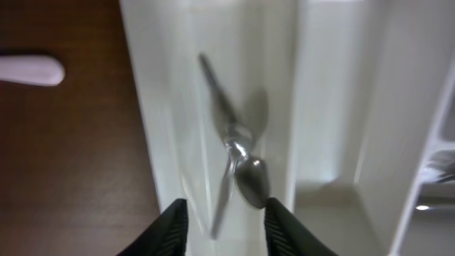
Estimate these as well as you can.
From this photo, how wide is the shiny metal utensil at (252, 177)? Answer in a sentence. From the image, the width of the shiny metal utensil at (252, 177) is estimated at 3.0 cm.
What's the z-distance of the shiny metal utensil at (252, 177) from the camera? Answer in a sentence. Measured from the camera, the shiny metal utensil at (252, 177) is 20.9 cm away.
